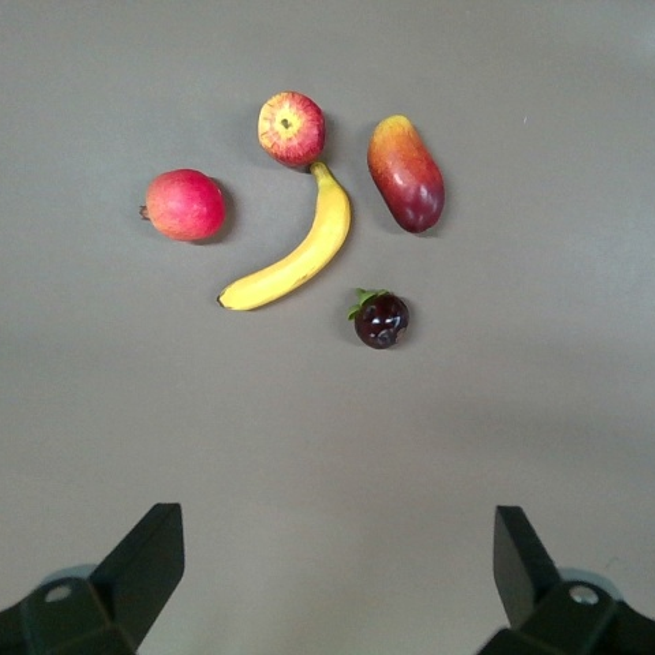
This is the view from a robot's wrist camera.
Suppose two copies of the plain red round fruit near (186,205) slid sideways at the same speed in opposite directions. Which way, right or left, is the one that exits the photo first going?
left
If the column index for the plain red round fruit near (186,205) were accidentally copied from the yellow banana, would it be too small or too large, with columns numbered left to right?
too large
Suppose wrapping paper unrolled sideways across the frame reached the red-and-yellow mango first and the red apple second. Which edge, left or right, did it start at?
right
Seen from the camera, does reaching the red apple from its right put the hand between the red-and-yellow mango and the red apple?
yes
